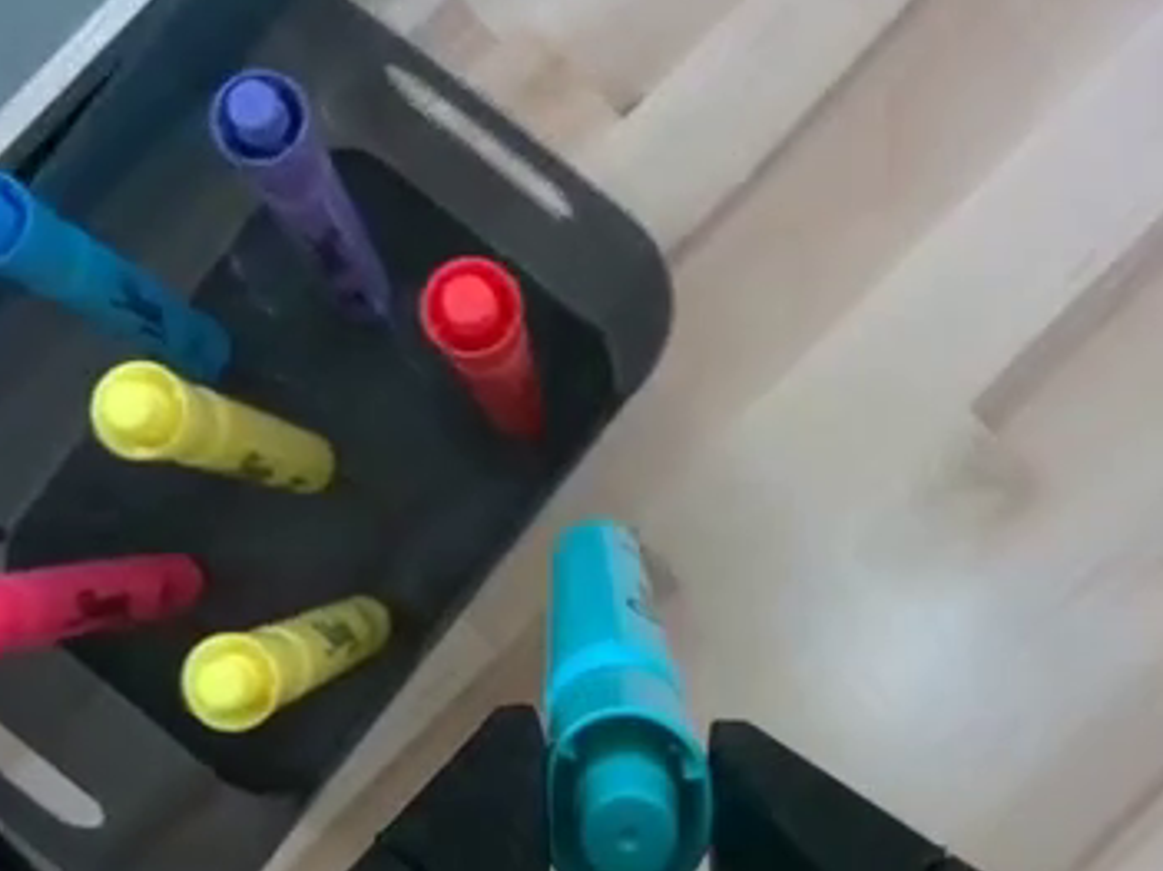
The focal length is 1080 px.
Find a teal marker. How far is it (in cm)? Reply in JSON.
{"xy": [601, 647], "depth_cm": 12.1}
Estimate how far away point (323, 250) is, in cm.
25.6
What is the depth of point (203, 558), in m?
0.33
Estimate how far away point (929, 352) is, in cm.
31.6
